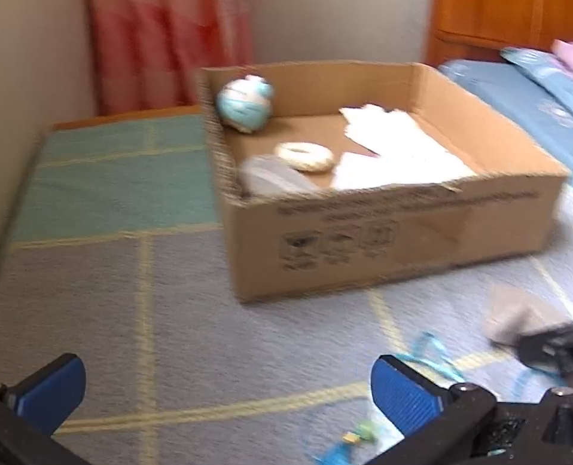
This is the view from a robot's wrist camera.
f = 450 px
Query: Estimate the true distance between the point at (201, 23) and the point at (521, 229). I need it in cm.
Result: Around 72.8 centimeters.
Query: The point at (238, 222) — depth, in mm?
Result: Roughly 231 millimeters.
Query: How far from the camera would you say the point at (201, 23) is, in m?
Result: The point at (201, 23) sits about 0.800 meters away.
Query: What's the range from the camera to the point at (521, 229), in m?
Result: Roughly 0.298 meters.
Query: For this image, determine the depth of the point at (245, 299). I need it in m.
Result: Roughly 0.270 meters.
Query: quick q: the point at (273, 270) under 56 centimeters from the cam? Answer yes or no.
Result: yes
